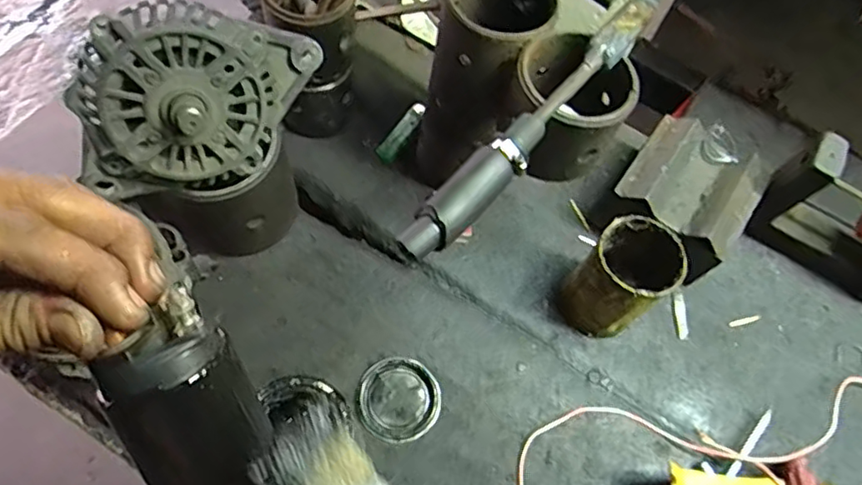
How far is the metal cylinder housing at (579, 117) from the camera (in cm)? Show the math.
Edge pixels: (569, 32), (569, 181)
Actual span ≈ 11.3 cm
Span in pixels = 181 - 32 = 149 px
Focal length ≈ 590 px
Distance from the camera = focal length · actual span / span in pixels = 590 · 11.3 / 149 = 44.7 cm
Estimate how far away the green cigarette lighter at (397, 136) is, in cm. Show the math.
Edge pixels: (423, 104), (381, 159)
Actual span ≈ 7.7 cm
Span in pixels = √((423 - 381)² + (159 - 104)²) = 69 px
Distance from the camera = focal length · actual span / span in pixels = 590 · 7.7 / 69 = 65.8 cm
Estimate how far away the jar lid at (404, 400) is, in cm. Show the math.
Edge pixels: (398, 356), (398, 444)
Actual span ≈ 8.1 cm
Span in pixels = 444 - 356 = 88 px
Distance from the camera = focal length · actual span / span in pixels = 590 · 8.1 / 88 = 54.3 cm
